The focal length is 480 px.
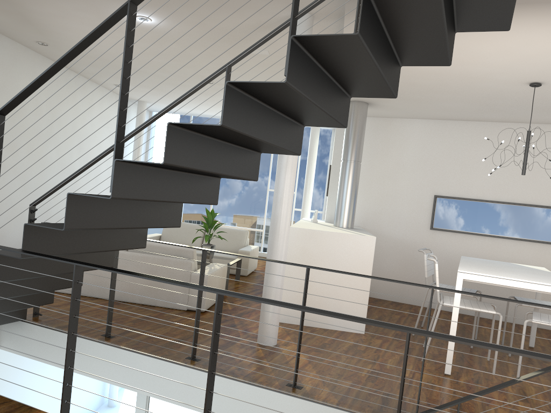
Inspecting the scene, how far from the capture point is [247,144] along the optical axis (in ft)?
7.81

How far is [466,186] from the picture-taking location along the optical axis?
5.45 metres

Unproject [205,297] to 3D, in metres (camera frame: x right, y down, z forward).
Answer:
(-0.62, 0.69, 4.18)

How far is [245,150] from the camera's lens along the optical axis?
2.58m

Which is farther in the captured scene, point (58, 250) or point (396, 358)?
point (396, 358)

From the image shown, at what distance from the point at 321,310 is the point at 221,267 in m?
3.12

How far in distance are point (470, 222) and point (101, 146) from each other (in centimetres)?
522

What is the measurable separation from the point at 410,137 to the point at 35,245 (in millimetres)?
4514

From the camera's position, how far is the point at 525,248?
206 inches

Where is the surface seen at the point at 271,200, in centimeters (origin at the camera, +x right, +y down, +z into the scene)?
(-7, -34, 863)

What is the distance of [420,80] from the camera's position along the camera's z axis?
402 cm

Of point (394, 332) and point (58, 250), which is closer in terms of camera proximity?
point (58, 250)

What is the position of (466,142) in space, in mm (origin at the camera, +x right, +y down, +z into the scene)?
(2186, -871, 5452)

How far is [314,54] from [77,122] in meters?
5.31

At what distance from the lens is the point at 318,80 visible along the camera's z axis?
205cm

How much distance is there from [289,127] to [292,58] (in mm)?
727

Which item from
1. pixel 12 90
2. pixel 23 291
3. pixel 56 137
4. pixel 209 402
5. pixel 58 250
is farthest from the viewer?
pixel 56 137

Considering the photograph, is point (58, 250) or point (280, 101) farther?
point (58, 250)

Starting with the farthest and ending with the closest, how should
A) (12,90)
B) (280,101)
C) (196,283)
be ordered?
(12,90) > (196,283) > (280,101)

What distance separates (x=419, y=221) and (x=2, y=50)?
486 cm

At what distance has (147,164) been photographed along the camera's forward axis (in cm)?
209

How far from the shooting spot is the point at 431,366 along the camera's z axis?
11.2 ft

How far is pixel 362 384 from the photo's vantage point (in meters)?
2.92
